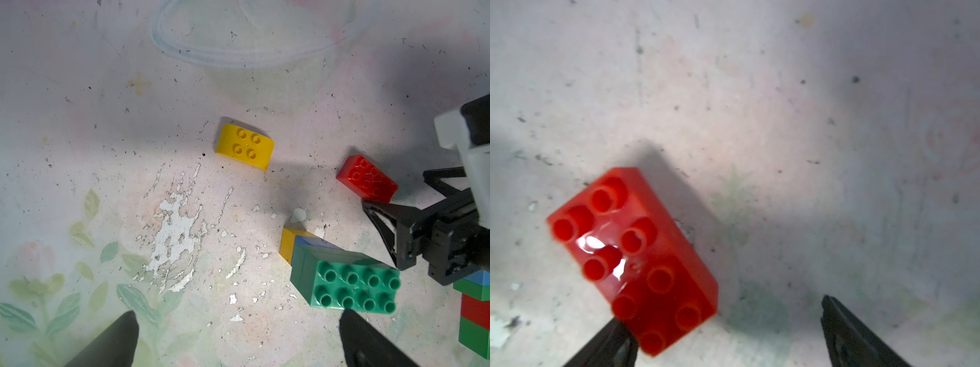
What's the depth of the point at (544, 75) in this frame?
Looks like 3.3 inches.
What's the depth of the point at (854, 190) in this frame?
Looks like 4.0 inches.
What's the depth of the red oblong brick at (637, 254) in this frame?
Looks like 2.8 inches.
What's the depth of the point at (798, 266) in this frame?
Looks like 3.9 inches.
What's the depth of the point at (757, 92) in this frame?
Looks like 3.7 inches.
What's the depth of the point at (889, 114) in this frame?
Looks like 3.9 inches.
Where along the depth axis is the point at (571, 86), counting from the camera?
The point at (571, 86) sits about 3.4 inches away.
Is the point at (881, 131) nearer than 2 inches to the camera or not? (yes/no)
No.
